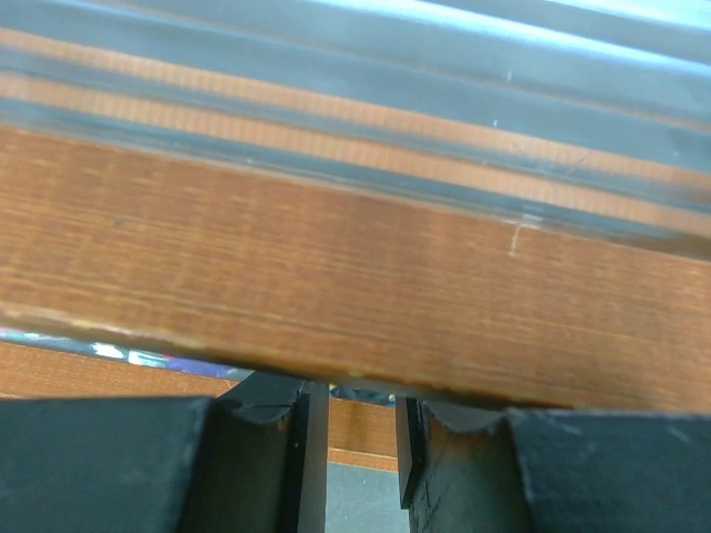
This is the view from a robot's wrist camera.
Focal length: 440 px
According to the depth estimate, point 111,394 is 17.2 cm from the camera.
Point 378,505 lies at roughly 31.6 cm from the camera.
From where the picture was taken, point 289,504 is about 6.4 cm away.
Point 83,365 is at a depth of 17.3 cm.
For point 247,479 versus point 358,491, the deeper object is point 358,491.
